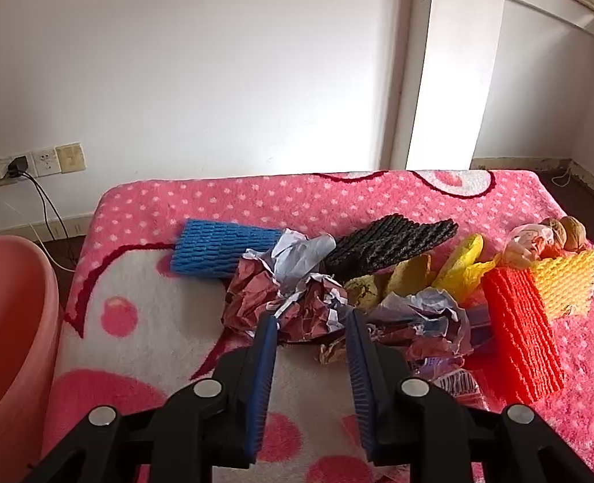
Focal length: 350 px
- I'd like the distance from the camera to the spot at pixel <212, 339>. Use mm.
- ~222 mm
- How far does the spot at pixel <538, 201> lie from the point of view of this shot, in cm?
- ~35.6 cm
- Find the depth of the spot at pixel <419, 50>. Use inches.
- ~33.5 in
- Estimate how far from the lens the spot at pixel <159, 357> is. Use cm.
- ~20.7 cm
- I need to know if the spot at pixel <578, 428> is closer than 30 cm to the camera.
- Yes
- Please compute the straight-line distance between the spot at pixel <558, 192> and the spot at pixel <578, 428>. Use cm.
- ~169.1 cm
